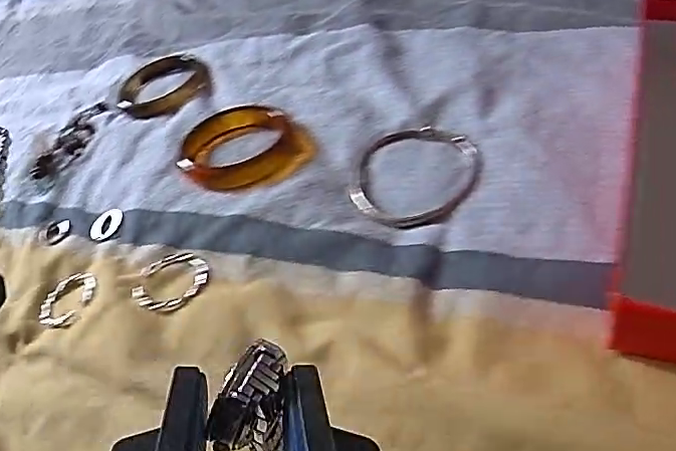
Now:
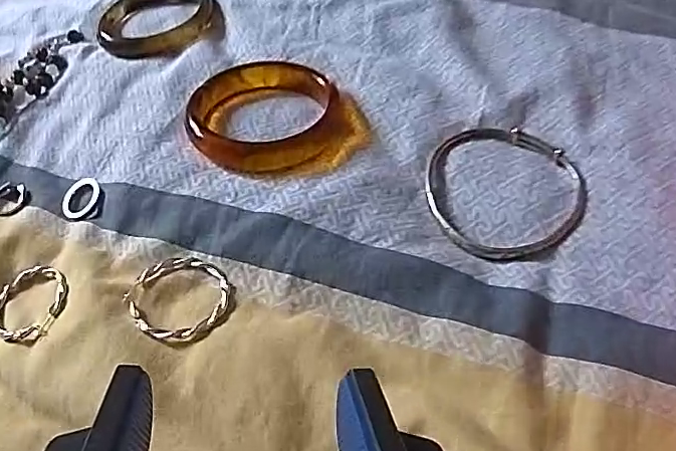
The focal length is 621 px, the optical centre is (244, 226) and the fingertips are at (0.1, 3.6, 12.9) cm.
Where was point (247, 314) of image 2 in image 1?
[217, 287]
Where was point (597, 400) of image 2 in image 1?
[475, 318]
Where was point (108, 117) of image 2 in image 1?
[127, 164]
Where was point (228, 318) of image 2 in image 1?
[204, 290]
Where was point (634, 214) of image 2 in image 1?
[520, 175]
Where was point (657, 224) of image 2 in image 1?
[540, 180]
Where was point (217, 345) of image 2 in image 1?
[195, 309]
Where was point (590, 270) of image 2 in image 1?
[479, 224]
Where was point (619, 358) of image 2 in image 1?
[498, 285]
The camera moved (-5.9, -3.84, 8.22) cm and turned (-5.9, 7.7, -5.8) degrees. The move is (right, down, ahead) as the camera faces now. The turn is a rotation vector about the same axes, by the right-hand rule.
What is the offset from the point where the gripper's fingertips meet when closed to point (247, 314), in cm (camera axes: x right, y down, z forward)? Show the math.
Same point in image 1: (217, 287)
Lens distortion: small
With the camera's turn undone = (217, 287) rotated by (5.9, -7.7, 5.8) degrees = (130, 216)
Shift in x = 130 - 247 = -117 px
Pixels from centre = 130 - 244 = -114 px
Depth = (focal length × move right - pixels from centre × move ahead) / shift = (621 × (-5.9) - (-114) × 8.22) / (-117) = (-3663.9 - (-937.08)) / (-117) = -2726.82 / (-117) = 23.3 cm
Right of the camera = (x - centre x) × depth / focal length = (247 - 244) × 23.3 / 621 = 0.1 cm
Down from the camera = (y - centre y) × depth / focal length = (314 - 226) × 23.3 / 621 = 3.3 cm
Offset = (right, down, depth) - fingertips = (0.1, 3.3, 23.3) - (0.1, 3.6, 12.9) = (0.0, -0.3, 10.4) cm
Between the fingers? no
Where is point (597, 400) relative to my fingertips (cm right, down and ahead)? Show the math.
Same point in image 1: (475, 318)
Lens distortion: too large to triangulate
Depth by eye ≈ 18.0 cm
Right of the camera ≈ 12.0 cm
Down from the camera ≈ 5.9 cm
Offset = (right, down, depth) - fingertips = (12.0, 5.9, 18.0) - (0.1, 3.6, 12.9) = (11.9, 2.3, 5.1) cm
Between the fingers? no
